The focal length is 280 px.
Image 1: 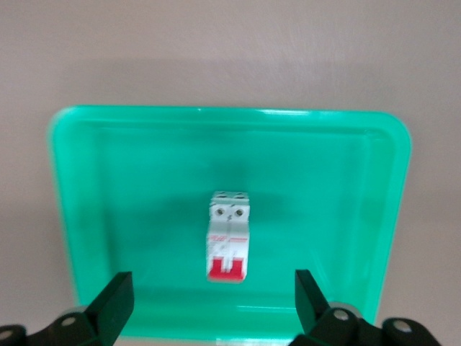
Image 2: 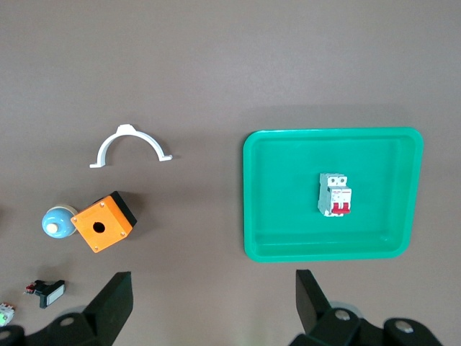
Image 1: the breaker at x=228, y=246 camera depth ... 0.247 meters
